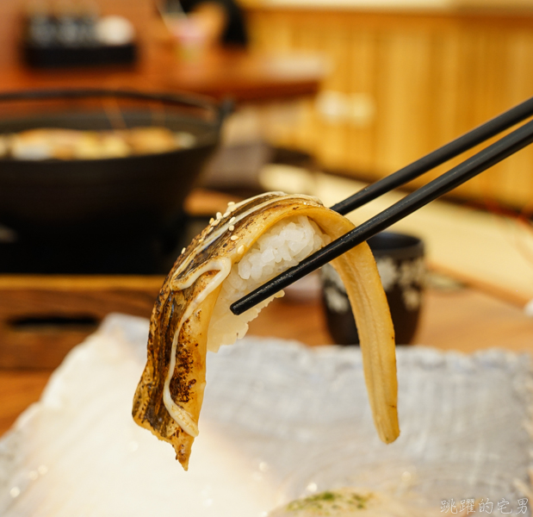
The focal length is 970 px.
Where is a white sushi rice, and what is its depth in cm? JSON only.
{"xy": [259, 272], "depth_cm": 40.0}
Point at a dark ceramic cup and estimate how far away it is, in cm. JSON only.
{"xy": [394, 285], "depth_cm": 56.1}
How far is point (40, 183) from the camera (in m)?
0.592
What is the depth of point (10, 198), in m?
0.601
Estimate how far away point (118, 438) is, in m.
0.507
